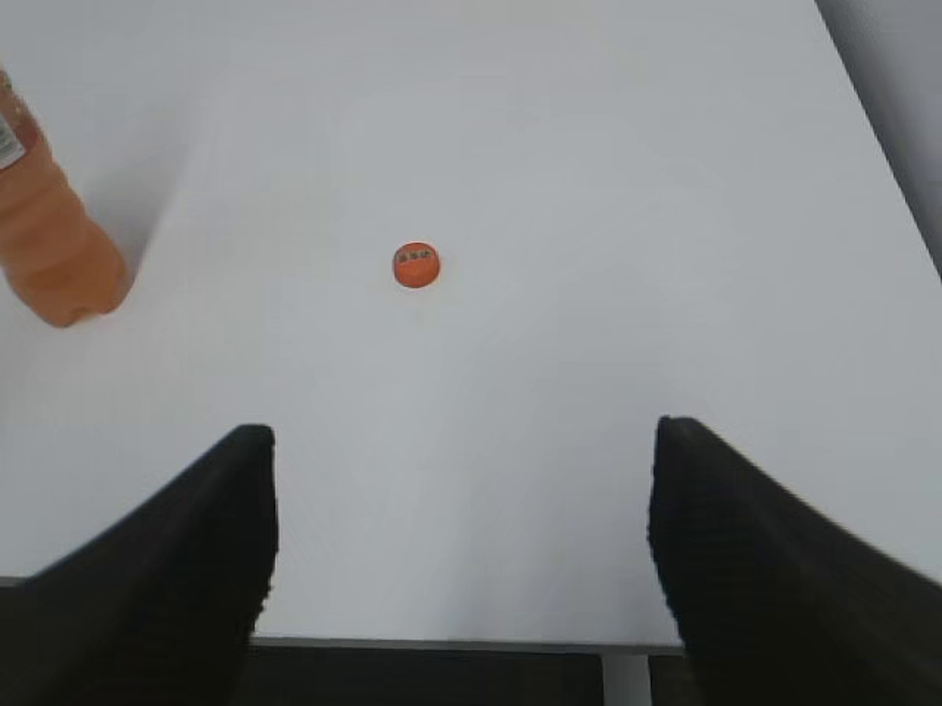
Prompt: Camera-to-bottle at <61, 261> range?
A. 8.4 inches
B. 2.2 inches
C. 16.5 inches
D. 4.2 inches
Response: C. 16.5 inches

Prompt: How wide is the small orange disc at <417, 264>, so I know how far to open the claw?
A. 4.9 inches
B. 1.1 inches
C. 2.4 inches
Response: B. 1.1 inches

